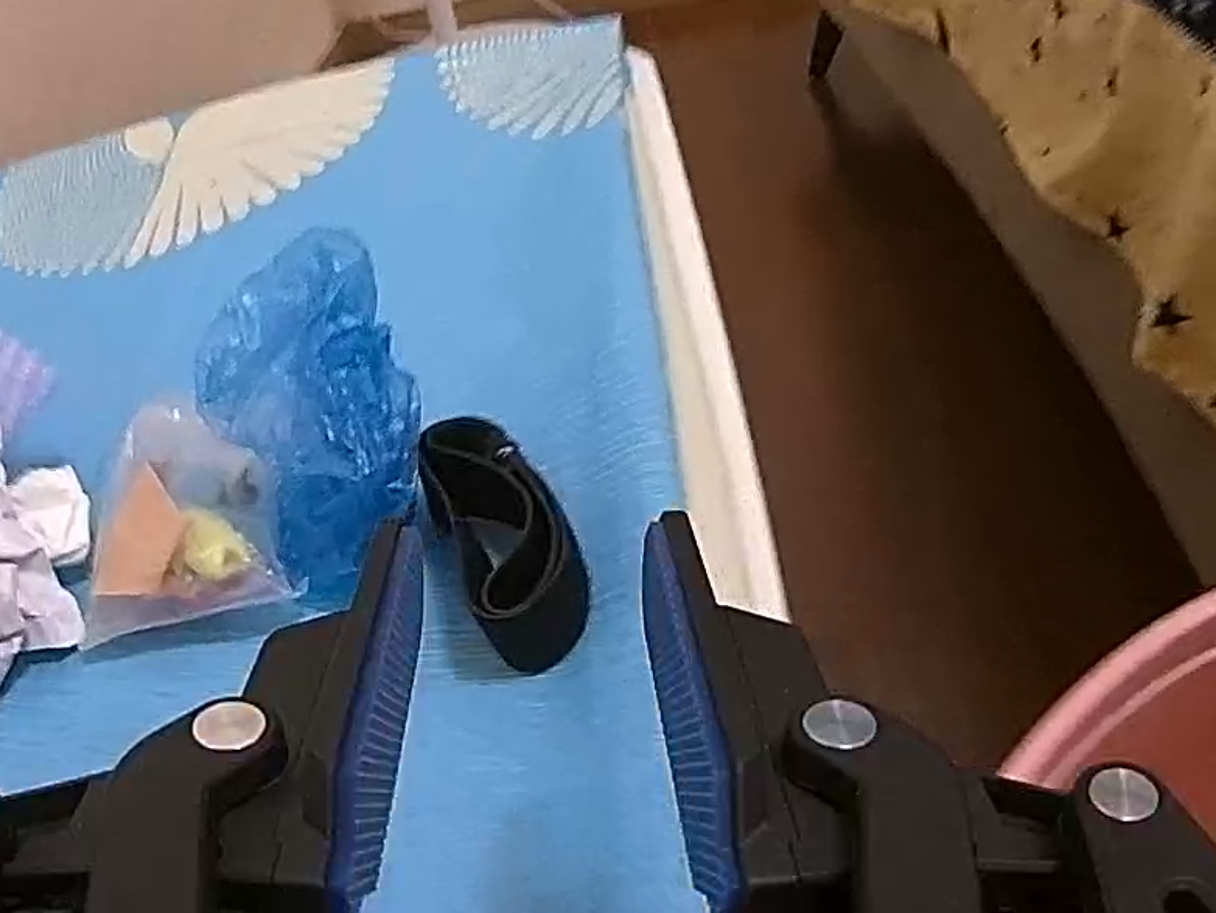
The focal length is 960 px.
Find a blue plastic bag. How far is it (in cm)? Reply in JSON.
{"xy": [299, 380], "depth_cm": 22.8}
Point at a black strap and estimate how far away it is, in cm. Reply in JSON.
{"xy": [481, 486], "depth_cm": 22.6}
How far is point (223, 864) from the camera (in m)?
0.065
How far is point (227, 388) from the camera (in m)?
0.232
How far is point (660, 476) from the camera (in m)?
0.231
